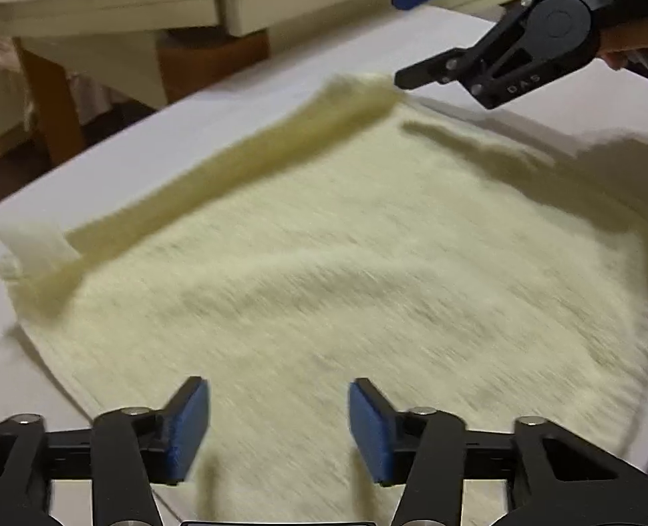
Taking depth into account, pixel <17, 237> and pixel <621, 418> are 27.7 cm apart.
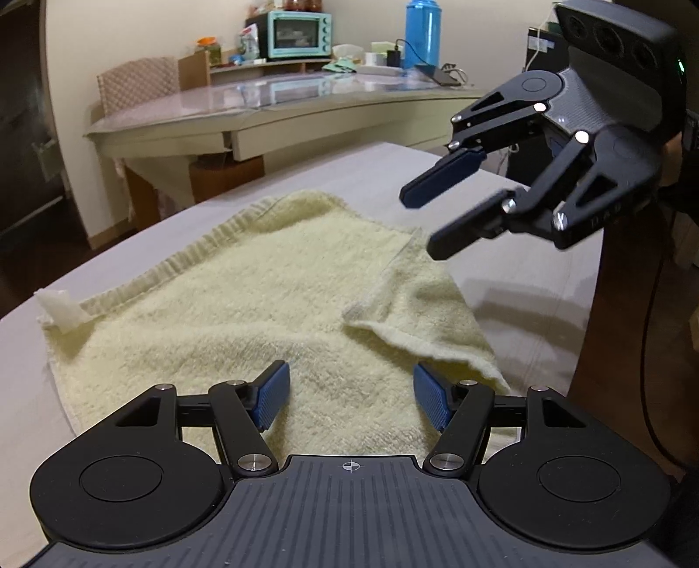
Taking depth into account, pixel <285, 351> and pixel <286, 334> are 1.3 cm apart.
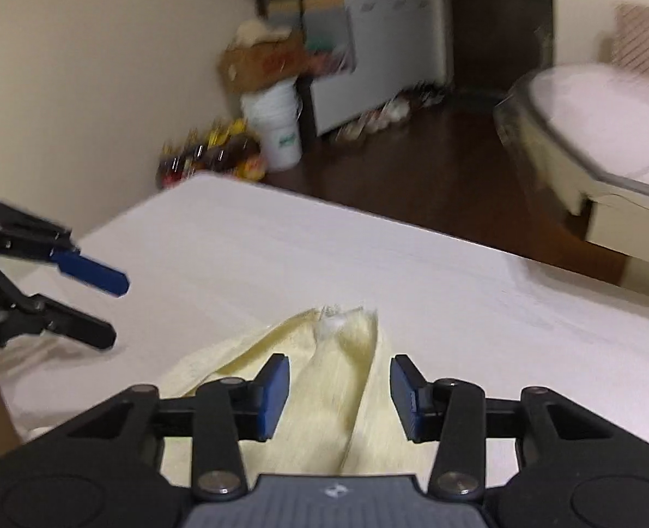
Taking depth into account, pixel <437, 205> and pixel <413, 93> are 148.8 cm apart.
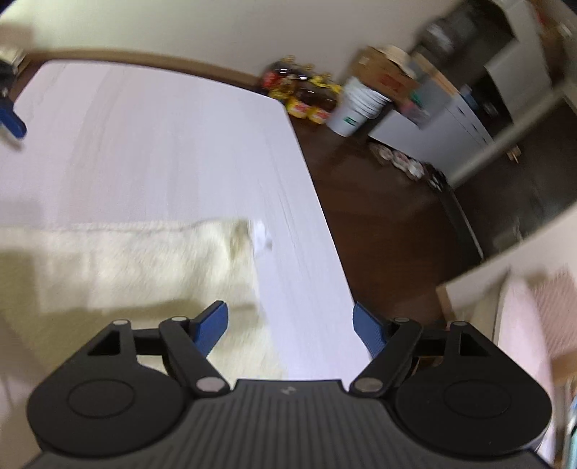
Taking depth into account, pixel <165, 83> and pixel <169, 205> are 18.4 cm apart.
